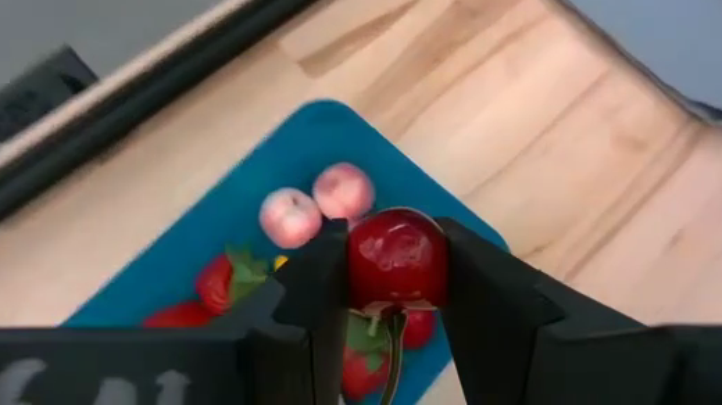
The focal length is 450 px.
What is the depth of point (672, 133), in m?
0.285
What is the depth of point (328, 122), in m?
0.231
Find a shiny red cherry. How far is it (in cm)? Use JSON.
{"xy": [396, 246], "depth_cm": 8.9}
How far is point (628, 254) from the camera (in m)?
0.257
